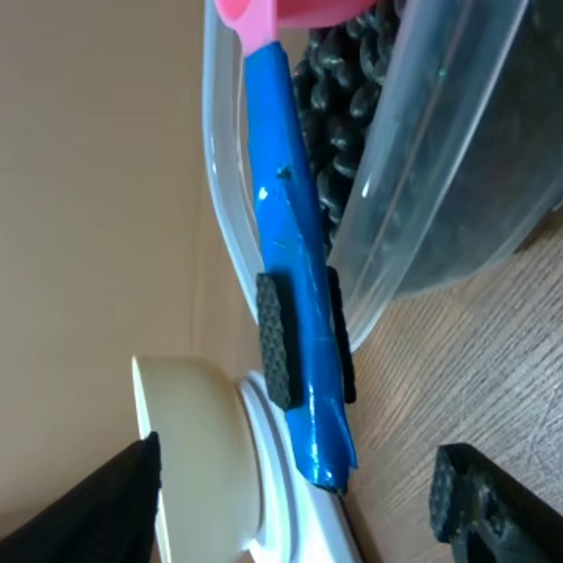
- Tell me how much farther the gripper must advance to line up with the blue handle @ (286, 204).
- Approximately 2.0 cm.
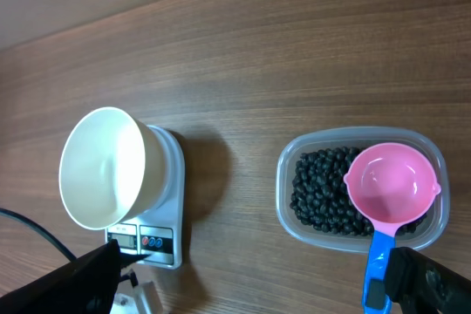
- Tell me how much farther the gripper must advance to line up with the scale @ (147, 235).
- Approximately 27.3 cm.
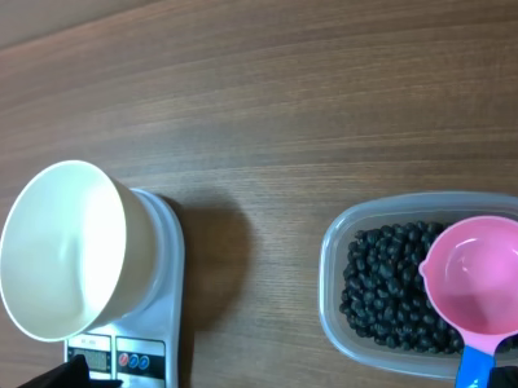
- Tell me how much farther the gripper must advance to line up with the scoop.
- Approximately 17.2 cm.
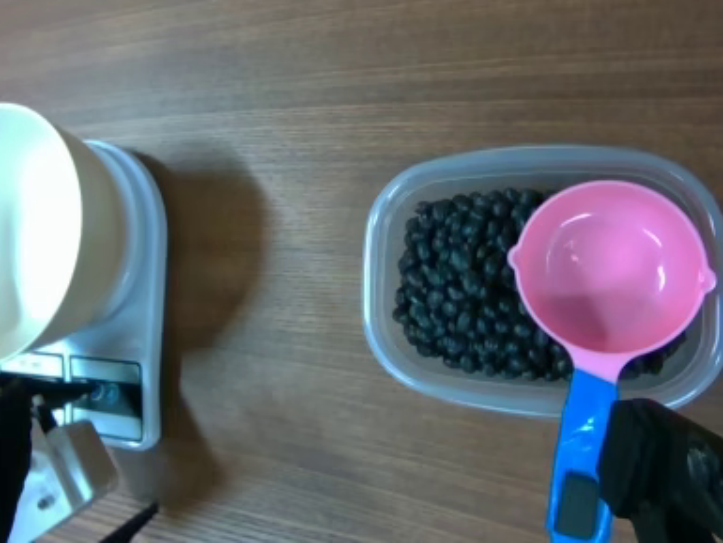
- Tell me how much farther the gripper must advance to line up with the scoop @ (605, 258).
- Approximately 17.2 cm.
